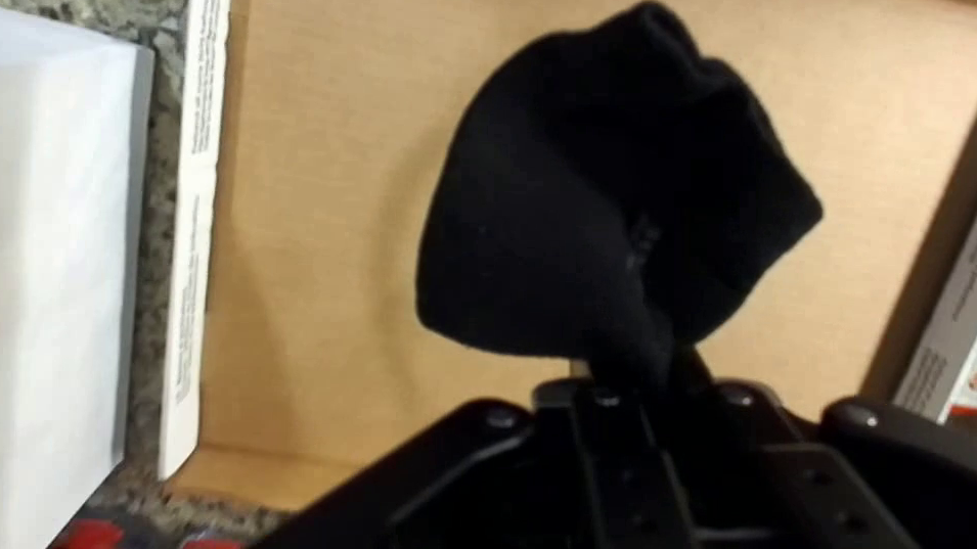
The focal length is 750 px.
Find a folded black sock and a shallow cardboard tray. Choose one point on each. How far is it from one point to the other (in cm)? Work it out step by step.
Folded black sock: at (535, 236), depth ≈ 13.5 cm
Shallow cardboard tray: at (319, 266), depth ≈ 38.3 cm
Offset across the image ≈ 9.8 cm
Depth offset = 38.3 - 13.5 = 24.8 cm
Total distance = √(offset across the image² + depth offset²) = √(9.8² + 24.8²) = 26.7 cm
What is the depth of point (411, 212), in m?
0.375
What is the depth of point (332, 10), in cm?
34.0
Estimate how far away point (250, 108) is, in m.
0.352
